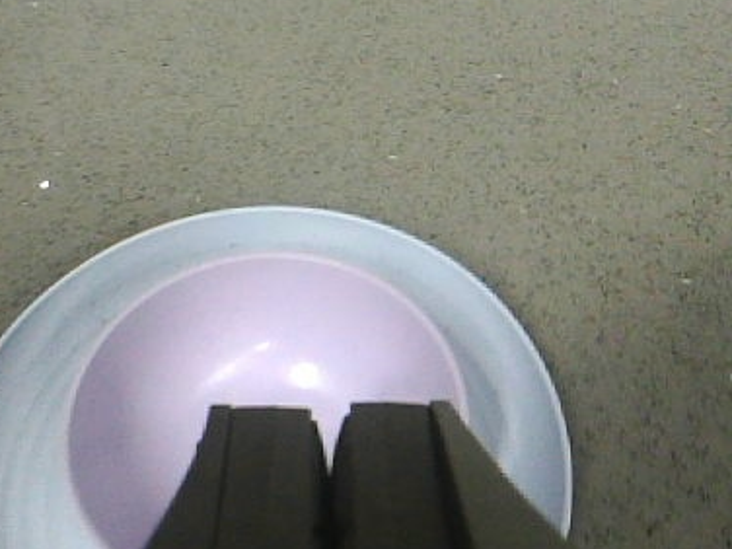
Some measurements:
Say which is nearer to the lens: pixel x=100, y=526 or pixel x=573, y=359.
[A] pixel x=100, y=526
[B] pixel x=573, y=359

A

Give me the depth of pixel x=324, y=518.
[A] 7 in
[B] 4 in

B

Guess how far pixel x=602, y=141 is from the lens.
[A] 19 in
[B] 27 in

A

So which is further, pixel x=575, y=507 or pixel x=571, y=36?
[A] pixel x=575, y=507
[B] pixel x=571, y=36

B

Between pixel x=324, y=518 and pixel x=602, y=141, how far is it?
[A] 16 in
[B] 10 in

A

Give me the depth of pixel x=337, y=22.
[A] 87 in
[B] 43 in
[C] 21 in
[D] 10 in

C

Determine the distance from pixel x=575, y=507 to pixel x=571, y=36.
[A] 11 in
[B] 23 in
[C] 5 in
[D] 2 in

A

